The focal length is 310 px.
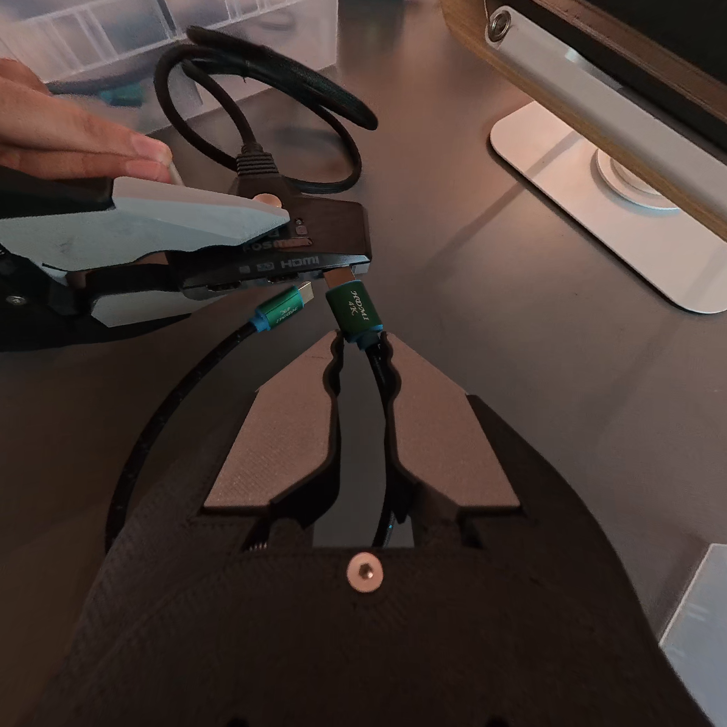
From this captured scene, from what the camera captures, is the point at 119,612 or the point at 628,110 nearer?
the point at 119,612

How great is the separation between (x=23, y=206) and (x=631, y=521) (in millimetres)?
304

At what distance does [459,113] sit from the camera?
0.903 ft

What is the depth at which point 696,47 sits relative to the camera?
128mm

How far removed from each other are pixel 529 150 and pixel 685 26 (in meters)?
0.14

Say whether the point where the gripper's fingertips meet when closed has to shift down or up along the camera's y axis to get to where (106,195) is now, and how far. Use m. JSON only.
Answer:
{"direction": "up", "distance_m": 0.044}

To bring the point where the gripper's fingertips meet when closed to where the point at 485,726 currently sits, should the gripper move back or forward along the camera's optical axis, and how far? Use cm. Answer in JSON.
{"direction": "back", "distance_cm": 11.5}

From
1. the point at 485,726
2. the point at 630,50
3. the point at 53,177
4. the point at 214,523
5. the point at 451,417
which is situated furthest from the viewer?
the point at 630,50

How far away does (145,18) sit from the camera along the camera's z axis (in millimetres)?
200

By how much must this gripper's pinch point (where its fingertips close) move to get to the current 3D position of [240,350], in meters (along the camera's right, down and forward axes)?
(-0.080, 0.005, 0.046)

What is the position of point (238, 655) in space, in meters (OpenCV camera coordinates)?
(-0.017, 0.040, 0.041)

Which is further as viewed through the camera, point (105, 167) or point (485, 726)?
point (105, 167)

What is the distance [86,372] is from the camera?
0.627 feet

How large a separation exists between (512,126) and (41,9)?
1.072ft

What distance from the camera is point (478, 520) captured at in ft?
0.20

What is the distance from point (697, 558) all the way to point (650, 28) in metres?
0.26

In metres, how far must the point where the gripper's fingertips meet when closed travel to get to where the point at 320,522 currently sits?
0.10

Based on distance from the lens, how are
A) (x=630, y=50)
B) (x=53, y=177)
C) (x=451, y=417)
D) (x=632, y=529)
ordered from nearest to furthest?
1. (x=451, y=417)
2. (x=53, y=177)
3. (x=630, y=50)
4. (x=632, y=529)

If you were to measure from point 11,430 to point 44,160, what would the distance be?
0.526 feet

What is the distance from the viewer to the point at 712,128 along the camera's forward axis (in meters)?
0.13

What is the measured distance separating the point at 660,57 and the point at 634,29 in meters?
0.02

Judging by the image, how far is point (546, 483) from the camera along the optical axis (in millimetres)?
69

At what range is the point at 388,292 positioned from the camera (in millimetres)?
215

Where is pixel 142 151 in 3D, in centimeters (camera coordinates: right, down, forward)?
(-9.0, -8.7, 12.5)

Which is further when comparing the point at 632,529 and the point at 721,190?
the point at 632,529

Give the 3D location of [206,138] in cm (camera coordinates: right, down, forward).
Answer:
(-13.3, -19.0, 25.8)

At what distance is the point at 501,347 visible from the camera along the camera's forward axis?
8.02 inches
